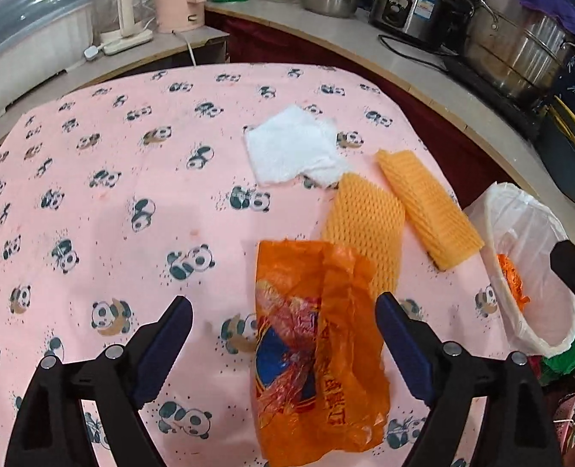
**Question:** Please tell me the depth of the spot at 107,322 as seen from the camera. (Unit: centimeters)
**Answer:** 15.2

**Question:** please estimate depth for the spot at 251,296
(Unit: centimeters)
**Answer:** 18.2

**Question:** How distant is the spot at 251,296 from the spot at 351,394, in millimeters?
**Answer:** 96

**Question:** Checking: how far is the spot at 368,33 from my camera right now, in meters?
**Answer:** 0.508

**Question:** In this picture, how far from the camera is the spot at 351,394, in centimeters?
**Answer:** 12.3

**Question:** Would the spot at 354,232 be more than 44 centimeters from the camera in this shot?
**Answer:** no

